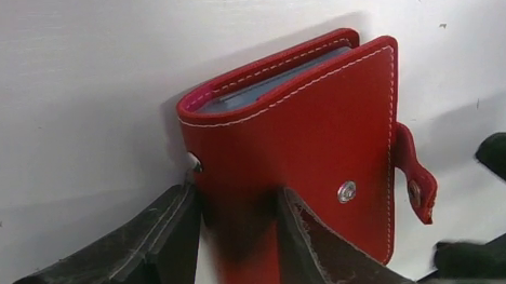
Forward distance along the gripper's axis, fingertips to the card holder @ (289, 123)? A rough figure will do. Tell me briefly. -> Approximately 12 millimetres.
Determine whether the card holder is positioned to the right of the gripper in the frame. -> Yes.
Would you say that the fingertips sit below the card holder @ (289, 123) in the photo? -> Yes.
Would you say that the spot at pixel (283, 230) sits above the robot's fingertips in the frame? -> No.
